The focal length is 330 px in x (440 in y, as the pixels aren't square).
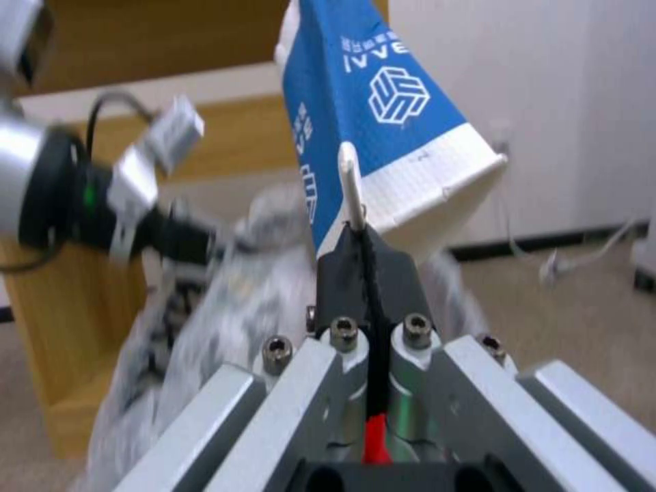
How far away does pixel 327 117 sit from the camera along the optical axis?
17.2 centimetres

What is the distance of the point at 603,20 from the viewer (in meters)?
1.151

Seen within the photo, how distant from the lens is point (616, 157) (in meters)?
1.250

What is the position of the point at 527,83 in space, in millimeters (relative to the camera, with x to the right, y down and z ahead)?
(709, -438, 1179)

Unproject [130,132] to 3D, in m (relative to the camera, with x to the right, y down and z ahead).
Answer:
(-0.314, -0.137, 0.522)

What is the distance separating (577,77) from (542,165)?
0.818ft

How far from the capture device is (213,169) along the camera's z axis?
1.786 ft

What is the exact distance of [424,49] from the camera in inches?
45.10

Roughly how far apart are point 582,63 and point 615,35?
0.123 m

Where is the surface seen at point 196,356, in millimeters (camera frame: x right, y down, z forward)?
(-70, 43, 176)

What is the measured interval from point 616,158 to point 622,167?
38 millimetres

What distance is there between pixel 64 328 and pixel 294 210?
66.3 centimetres

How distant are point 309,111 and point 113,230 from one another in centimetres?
13.8

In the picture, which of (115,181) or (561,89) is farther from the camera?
(561,89)

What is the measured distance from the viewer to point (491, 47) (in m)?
1.152

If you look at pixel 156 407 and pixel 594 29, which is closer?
pixel 156 407

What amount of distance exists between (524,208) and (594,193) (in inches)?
11.06

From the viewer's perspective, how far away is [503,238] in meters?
1.283

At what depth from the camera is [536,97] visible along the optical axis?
118.9 centimetres

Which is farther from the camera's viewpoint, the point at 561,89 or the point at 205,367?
the point at 561,89

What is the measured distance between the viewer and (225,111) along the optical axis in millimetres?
530
